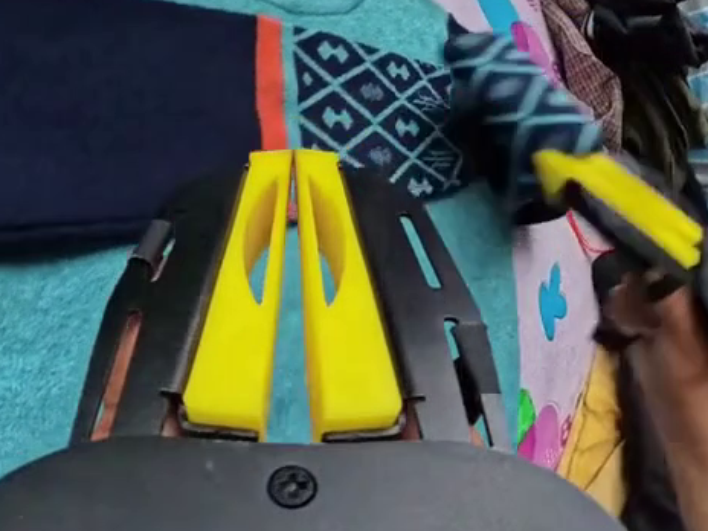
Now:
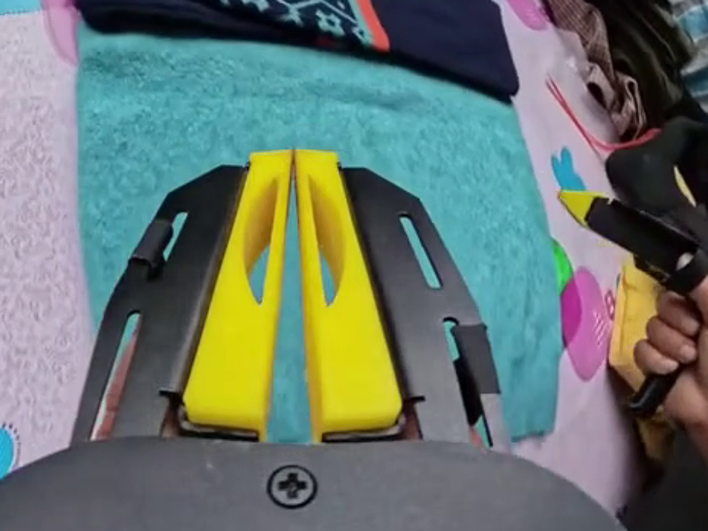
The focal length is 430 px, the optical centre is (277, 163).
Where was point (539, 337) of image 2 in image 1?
hidden
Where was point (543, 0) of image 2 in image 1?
[558, 54]
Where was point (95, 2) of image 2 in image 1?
out of view
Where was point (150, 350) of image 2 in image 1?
on the gripper
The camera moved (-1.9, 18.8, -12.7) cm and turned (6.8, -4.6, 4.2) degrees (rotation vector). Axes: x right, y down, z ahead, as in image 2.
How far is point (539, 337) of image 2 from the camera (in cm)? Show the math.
In image 1: hidden, so can't triangulate
Estimated depth: about 40.0 cm
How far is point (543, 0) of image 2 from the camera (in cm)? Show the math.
In image 1: (558, 54)
Lens distortion: too large to triangulate
Estimated depth: about 80.3 cm
